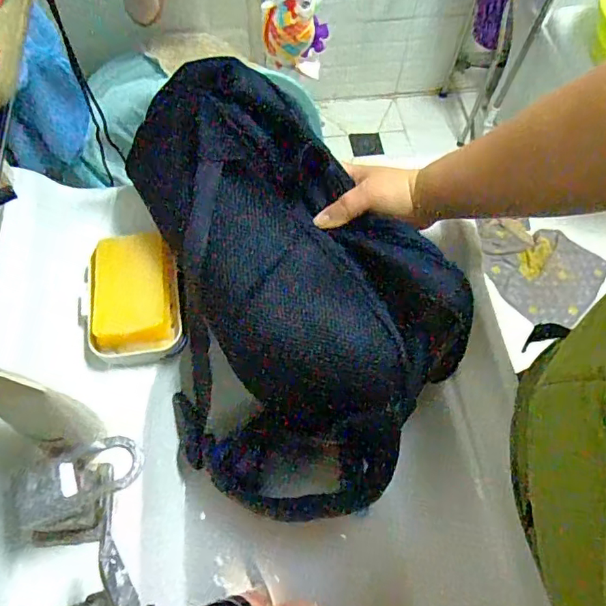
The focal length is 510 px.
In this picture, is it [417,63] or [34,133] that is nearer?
[34,133]

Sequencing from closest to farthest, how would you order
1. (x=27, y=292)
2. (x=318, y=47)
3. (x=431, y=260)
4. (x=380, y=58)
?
(x=431, y=260) < (x=27, y=292) < (x=318, y=47) < (x=380, y=58)

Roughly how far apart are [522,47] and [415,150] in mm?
457

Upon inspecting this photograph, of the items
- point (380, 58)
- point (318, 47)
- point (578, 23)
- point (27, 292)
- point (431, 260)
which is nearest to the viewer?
point (431, 260)

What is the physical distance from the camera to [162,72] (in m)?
0.626

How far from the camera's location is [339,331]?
481 millimetres

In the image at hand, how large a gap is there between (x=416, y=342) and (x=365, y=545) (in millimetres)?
226

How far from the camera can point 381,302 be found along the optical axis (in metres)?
0.460

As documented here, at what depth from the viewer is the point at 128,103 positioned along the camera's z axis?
1.824 feet

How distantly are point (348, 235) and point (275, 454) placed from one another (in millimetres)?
220

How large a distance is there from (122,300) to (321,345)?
0.194 metres

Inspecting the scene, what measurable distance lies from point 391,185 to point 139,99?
0.303 meters

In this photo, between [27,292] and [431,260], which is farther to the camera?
[27,292]

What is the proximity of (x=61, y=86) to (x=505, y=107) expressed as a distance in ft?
4.660

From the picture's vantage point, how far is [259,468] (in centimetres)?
48.9

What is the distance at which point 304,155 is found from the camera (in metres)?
0.480

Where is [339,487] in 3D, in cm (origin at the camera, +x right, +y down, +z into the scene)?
(3.2, 16.6, 46.5)

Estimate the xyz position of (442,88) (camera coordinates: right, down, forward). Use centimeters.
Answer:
(48.2, -74.3, 175.5)

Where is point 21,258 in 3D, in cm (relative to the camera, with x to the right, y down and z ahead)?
(-29.2, -4.6, 51.7)

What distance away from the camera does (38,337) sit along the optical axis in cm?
54.0

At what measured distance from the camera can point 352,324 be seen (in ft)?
1.558

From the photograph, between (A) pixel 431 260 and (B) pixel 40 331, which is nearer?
(A) pixel 431 260

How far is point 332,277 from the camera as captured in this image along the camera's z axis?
474 millimetres
